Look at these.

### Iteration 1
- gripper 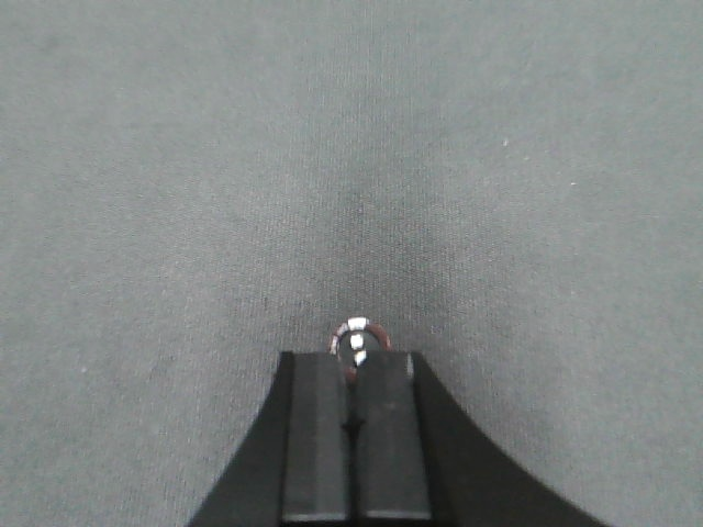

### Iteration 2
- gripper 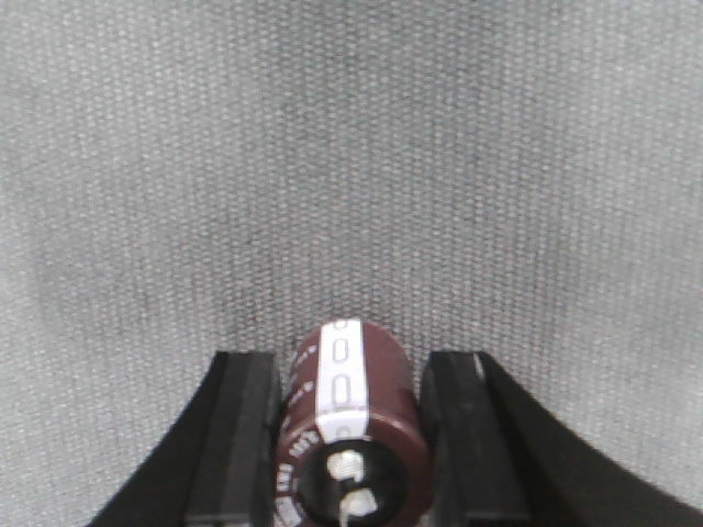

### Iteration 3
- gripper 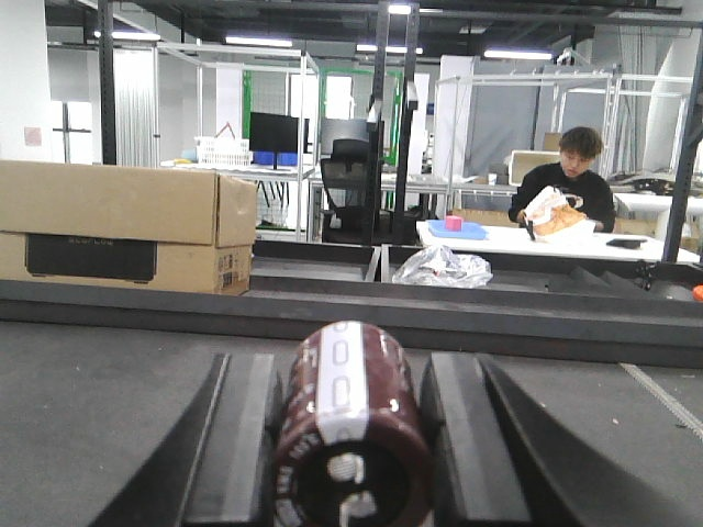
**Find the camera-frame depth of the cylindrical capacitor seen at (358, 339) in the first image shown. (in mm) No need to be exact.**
169

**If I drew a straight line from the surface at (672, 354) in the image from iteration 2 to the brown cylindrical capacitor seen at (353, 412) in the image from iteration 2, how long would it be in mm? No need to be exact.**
82

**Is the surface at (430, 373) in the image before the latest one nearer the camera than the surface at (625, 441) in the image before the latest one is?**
yes

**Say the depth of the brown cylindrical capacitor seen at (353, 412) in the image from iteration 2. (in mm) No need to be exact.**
88

